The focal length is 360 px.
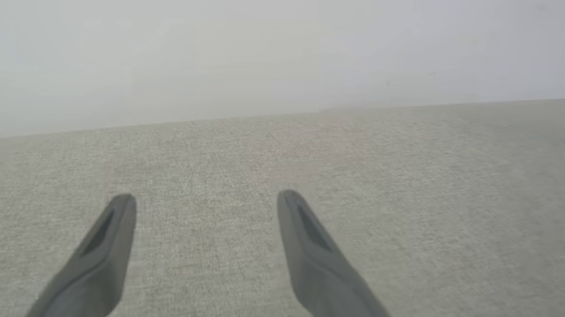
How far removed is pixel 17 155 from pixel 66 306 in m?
0.243

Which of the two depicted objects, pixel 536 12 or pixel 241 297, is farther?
pixel 536 12

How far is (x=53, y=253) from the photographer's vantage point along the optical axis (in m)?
0.158

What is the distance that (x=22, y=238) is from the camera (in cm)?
16.5

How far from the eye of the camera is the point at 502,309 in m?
0.163

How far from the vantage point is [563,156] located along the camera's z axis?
0.300 metres

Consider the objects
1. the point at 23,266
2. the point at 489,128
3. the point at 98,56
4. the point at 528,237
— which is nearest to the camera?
the point at 23,266

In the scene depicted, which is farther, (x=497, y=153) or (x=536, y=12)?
(x=536, y=12)

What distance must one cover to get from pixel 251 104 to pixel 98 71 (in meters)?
0.209

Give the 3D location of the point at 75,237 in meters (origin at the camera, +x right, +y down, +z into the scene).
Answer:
(-0.107, 0.041, 0.170)

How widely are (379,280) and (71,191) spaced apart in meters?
0.180

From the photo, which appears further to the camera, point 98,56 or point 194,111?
point 194,111

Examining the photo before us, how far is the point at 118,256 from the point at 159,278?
0.079 meters

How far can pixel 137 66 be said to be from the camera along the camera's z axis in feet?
1.450

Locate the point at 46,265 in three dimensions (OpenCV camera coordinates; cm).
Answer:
(-11.1, 5.1, 15.2)

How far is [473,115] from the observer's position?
0.381m

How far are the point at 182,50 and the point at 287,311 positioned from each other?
387mm

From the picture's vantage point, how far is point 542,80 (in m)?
0.671

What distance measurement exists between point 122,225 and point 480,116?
379 mm

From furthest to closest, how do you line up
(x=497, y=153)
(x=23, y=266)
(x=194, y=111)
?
(x=194, y=111)
(x=497, y=153)
(x=23, y=266)

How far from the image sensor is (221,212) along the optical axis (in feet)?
0.653

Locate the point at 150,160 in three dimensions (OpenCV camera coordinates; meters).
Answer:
(-0.094, 0.001, 0.247)

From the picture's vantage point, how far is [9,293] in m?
0.136
